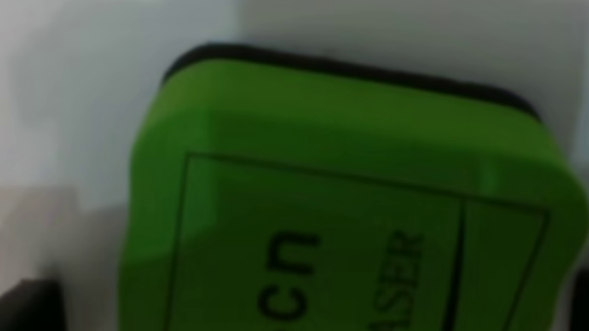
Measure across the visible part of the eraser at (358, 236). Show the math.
Physical size: about 5.6 cm
Opposite edges: (128, 226), (581, 246)
Size in the image = sqrt((581 - 128)^2 + (246 - 226)^2) = 453 px
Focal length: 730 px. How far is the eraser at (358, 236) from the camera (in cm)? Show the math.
Depth = focal length * physical size / size in the image = 730 * 5.6 / 453 = 9.0 cm
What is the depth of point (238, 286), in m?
0.094
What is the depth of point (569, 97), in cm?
10.1
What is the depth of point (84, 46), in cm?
10.2
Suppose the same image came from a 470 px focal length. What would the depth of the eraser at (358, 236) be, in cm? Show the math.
Depth = focal length * physical size / size in the image = 470 * 5.6 / 453 = 5.8 cm
